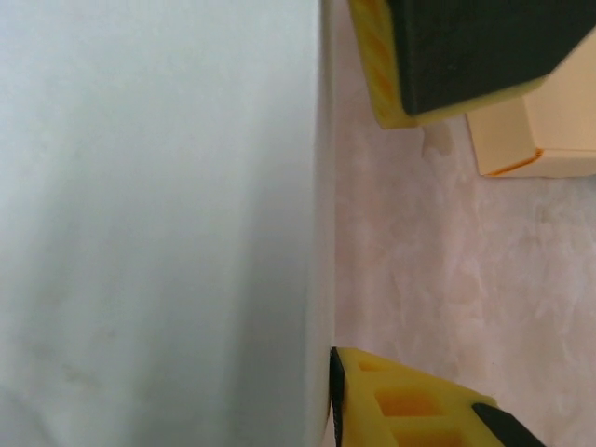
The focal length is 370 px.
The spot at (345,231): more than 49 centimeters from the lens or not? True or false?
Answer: False
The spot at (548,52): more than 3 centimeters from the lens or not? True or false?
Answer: True
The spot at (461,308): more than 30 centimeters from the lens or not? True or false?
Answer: False
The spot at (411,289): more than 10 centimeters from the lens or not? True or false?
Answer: True
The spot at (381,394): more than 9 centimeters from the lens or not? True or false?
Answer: False
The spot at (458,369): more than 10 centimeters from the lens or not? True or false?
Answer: True
